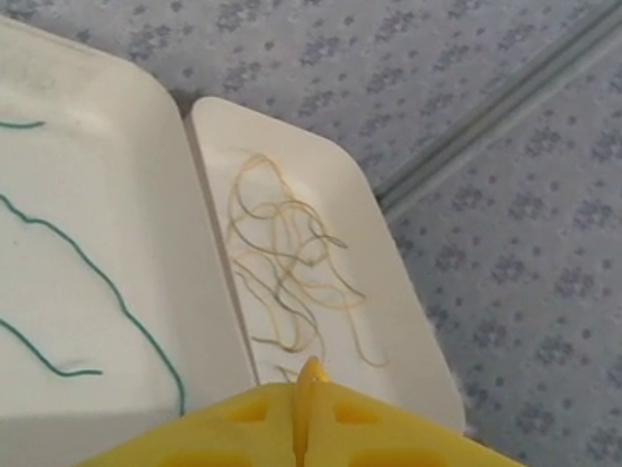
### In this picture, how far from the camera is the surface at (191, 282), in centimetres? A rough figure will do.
54cm

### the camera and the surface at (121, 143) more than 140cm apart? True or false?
false

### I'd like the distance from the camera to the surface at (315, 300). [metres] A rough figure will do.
0.71m

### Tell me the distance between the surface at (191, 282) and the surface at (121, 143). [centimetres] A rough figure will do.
17cm

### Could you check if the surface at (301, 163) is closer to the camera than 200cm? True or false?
true

